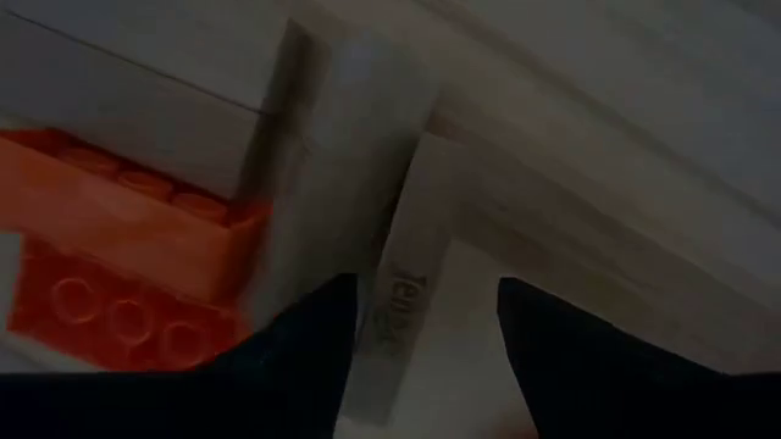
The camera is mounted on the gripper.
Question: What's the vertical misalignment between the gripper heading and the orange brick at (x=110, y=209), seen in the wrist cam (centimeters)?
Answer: 2.7 cm up.

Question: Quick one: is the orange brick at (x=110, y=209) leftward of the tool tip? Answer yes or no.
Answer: Yes.

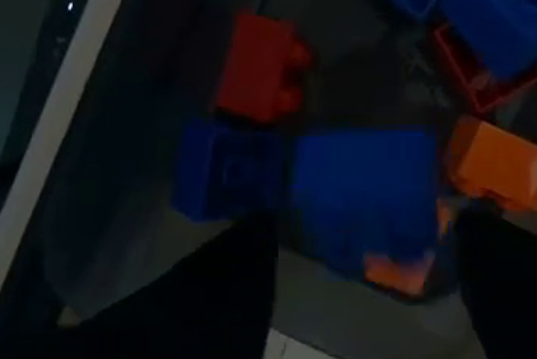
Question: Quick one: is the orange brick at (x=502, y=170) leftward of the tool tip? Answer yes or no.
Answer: No.

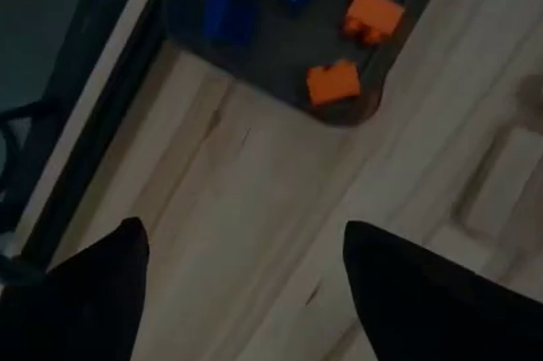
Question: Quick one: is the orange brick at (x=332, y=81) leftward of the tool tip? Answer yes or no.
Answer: No.

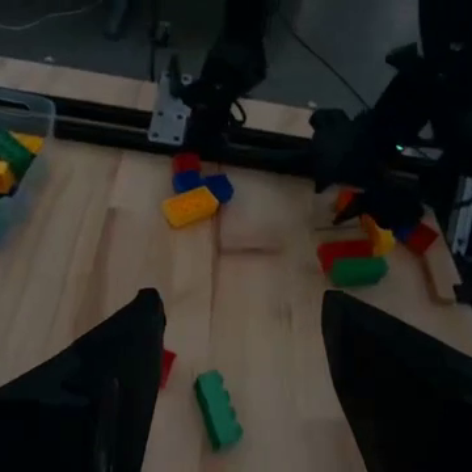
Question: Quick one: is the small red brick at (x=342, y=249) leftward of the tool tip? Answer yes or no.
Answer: No.

